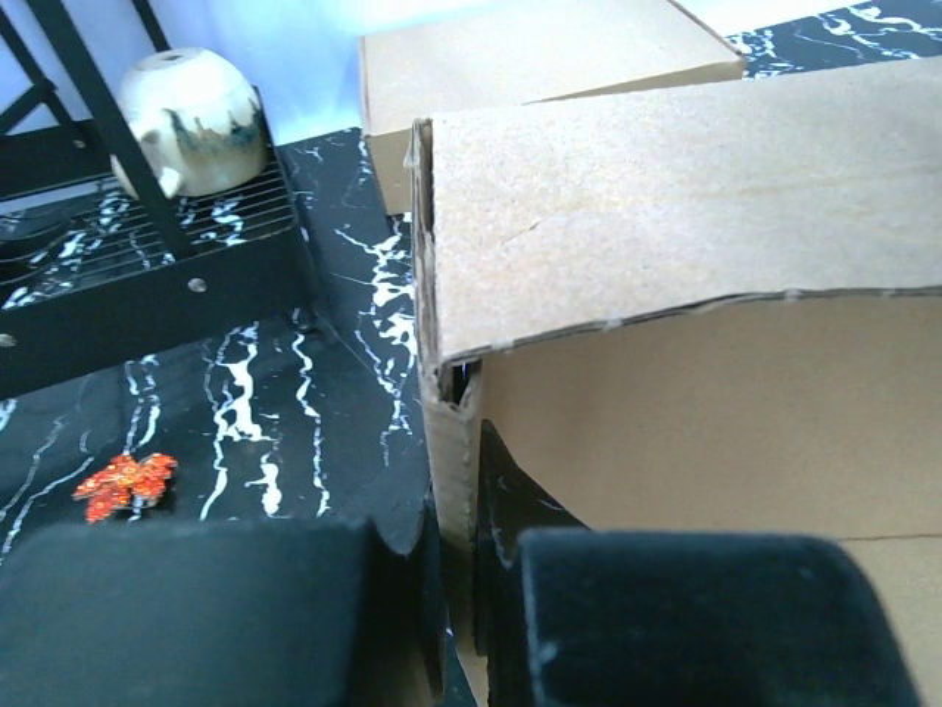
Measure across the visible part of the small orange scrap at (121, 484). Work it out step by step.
Physical size ≈ 4.9 cm
Opposite edges: (74, 497), (174, 470)
Size in pixels = √((174 - 74)² + (497 - 470)²) = 104 px
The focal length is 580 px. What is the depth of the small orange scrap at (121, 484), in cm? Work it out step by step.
Depth = focal length × physical size / size in pixels = 580 × 4.9 / 104 = 27.3 cm
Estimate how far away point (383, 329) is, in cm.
34.3
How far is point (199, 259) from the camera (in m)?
0.294
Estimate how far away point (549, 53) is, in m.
0.418
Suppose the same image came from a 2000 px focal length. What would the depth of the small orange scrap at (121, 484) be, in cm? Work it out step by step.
Depth = focal length × physical size / size in pixels = 2000 × 4.9 / 104 = 94.2 cm
